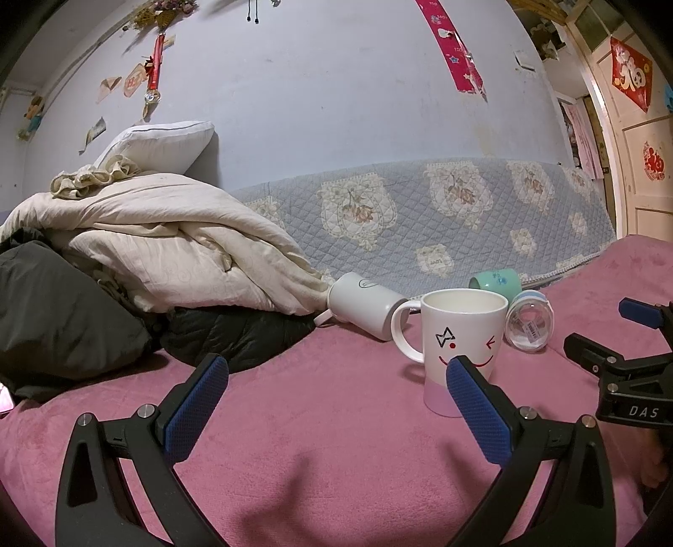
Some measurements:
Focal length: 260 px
Operator: What's the depth of the point at <329, 228> in this frame? Use m. No need to be exact.
Robot: 0.64 m
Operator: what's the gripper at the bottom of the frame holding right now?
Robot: Nothing, its jaws are open and empty.
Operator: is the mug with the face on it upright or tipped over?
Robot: The mug with the face is standing upright.
Operator: Does the smiley mug at pixel <461, 341> fall at a range of less than 0.13 m from the camera?
Robot: nope
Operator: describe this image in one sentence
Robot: An open gripper with blue pads faces a pink-covered surface with a white smiley mug, other cups lying on their sides, and a pile of bedding and dark fabric against a quilted backing.
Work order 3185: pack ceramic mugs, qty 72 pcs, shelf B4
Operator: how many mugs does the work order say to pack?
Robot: The work order says to pack 72 pcs.
